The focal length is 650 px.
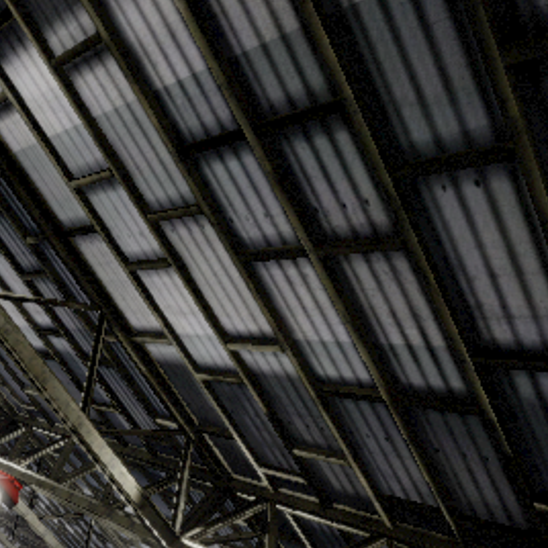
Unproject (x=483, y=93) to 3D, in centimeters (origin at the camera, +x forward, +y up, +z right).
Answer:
(317, 91, 107)

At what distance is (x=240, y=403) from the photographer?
7.32 metres

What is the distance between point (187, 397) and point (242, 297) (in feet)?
8.91

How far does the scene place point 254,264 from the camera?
5.50 metres

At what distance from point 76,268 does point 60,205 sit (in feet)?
2.43

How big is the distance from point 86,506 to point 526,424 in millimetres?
7512

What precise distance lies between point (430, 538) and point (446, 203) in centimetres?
388

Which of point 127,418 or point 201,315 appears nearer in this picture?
point 201,315

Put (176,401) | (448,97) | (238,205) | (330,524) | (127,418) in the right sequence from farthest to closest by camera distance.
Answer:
(127,418) → (176,401) → (330,524) → (238,205) → (448,97)

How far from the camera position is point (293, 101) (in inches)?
162

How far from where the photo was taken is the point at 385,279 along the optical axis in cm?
450

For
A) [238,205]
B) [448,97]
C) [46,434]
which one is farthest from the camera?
[46,434]

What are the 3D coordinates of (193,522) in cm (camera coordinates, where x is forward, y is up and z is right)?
(836, -307, -92)

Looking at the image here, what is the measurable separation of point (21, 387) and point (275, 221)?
31.1 ft

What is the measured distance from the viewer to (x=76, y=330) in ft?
30.6

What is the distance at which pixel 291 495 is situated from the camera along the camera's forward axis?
7.83 metres

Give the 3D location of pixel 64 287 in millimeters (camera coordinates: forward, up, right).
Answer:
(8557, -169, -2467)

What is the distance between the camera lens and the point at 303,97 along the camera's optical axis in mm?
4030

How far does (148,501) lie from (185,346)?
2.08 metres

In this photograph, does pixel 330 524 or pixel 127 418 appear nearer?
pixel 330 524

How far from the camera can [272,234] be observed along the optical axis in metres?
5.08

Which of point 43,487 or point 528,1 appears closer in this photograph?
point 528,1

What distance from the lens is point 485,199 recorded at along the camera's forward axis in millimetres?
3526
